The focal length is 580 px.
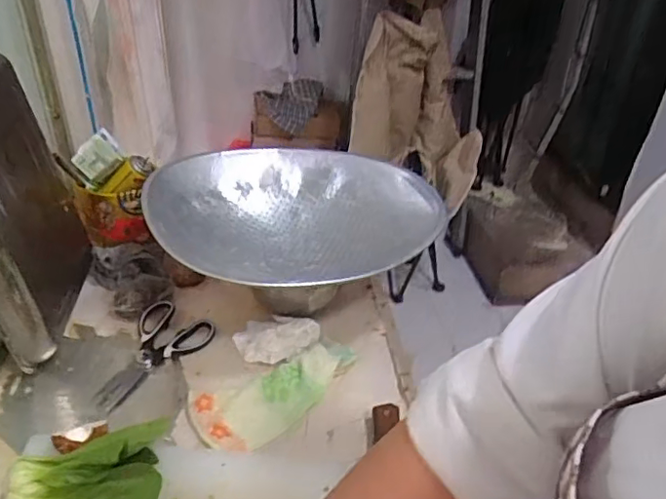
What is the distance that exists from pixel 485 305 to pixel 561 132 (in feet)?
2.245

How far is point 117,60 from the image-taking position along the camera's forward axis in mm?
1328

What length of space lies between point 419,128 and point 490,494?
174.6cm

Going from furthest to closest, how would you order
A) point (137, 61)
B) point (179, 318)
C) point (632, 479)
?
point (137, 61)
point (179, 318)
point (632, 479)

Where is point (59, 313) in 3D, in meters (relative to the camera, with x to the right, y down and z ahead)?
(-0.365, 0.085, 0.737)

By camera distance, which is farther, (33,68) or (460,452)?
(33,68)

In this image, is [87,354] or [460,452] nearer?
[460,452]

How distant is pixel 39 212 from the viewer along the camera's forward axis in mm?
703

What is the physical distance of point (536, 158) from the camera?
2.214m

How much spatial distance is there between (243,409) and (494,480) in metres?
0.386

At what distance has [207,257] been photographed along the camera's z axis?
753 mm

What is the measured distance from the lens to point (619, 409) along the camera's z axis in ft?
0.848

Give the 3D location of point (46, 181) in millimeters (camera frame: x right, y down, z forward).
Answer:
(-391, -93, 756)

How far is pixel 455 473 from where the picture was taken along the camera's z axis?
1.142ft

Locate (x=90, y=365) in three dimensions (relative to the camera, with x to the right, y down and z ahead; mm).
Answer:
(-319, 153, 725)

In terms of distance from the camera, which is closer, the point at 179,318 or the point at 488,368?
the point at 488,368

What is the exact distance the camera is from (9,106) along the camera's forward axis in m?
0.696

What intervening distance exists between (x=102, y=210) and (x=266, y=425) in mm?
448

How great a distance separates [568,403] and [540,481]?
59mm

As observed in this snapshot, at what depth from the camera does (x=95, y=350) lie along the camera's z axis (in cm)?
74.2

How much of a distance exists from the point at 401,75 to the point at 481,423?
5.259 ft

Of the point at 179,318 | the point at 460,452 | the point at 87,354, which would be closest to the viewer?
the point at 460,452

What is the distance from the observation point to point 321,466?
59.1 cm
